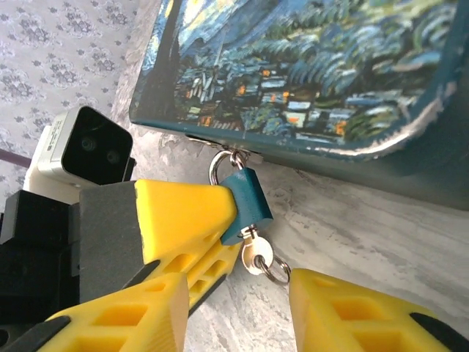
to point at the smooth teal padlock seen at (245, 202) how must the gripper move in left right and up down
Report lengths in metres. right 0.003 metres / up 0.012 metres
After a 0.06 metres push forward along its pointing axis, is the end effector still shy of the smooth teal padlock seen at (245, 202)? no
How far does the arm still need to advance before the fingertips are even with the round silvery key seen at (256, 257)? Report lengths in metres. roughly 0.019 metres
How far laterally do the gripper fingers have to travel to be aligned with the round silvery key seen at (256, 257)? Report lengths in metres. right 0.007 metres
